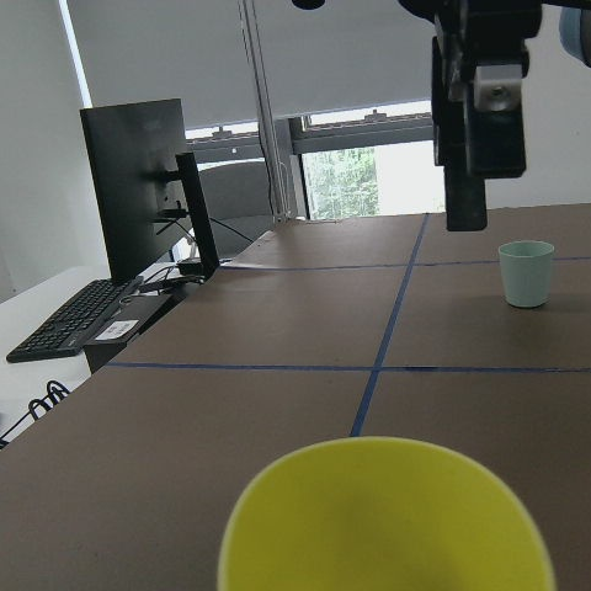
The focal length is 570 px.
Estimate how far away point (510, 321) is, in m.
0.794
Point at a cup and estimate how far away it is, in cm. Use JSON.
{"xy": [526, 259], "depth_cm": 80.1}
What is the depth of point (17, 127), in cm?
218.6
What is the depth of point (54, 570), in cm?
46.3
